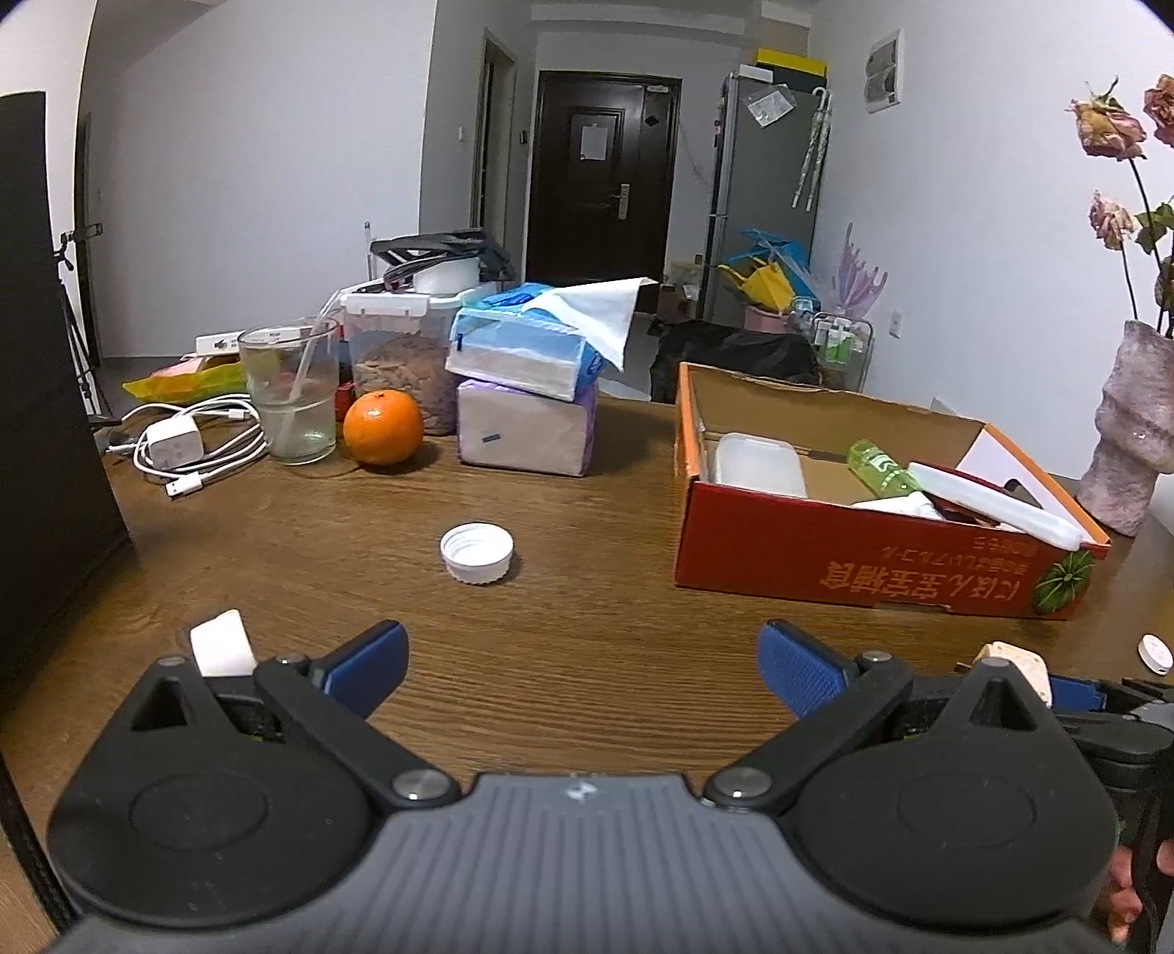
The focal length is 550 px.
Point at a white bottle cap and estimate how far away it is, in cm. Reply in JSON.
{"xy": [478, 553], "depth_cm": 30.0}
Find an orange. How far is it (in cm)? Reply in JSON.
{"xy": [382, 428], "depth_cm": 38.4}
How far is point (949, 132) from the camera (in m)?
1.113
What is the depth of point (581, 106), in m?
3.692
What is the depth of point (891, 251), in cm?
162.0
